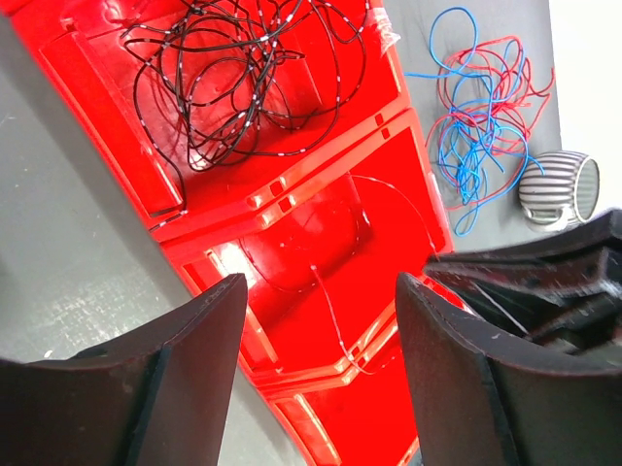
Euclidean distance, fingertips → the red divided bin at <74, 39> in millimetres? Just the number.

150

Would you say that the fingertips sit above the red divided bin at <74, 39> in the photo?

no

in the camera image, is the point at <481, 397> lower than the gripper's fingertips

yes

